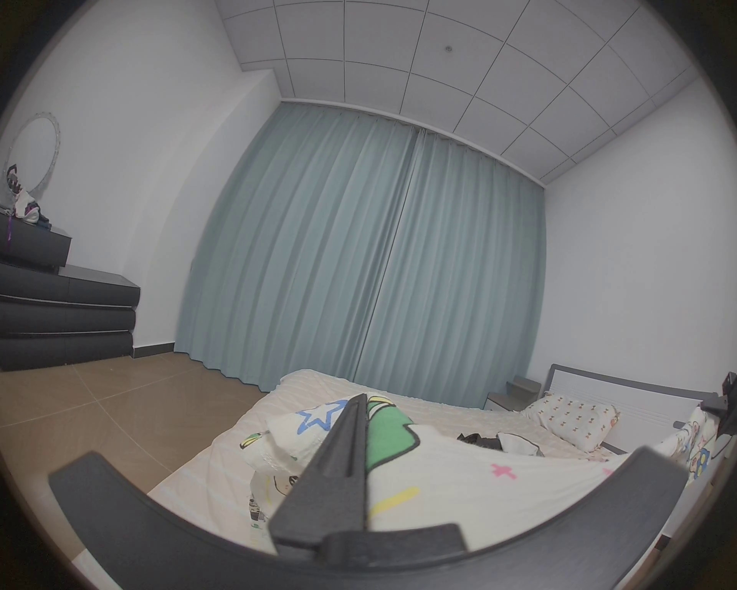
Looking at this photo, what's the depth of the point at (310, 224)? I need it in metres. 1.554 m.
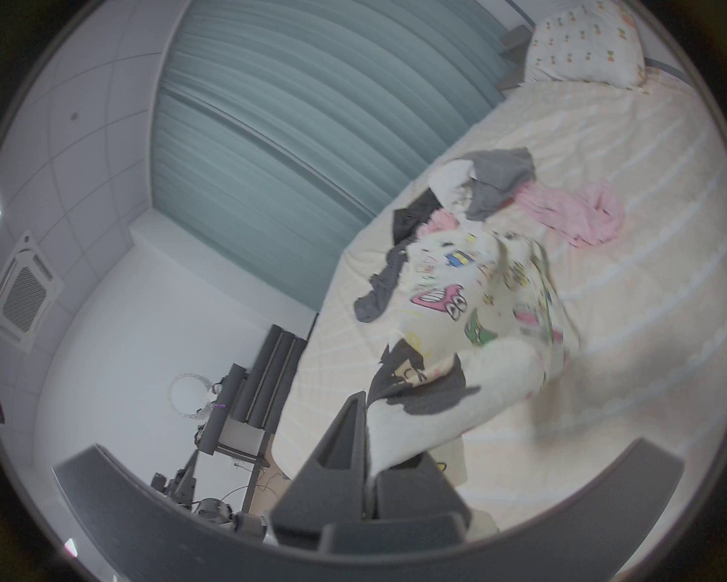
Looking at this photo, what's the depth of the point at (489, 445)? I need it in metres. 0.180 m.
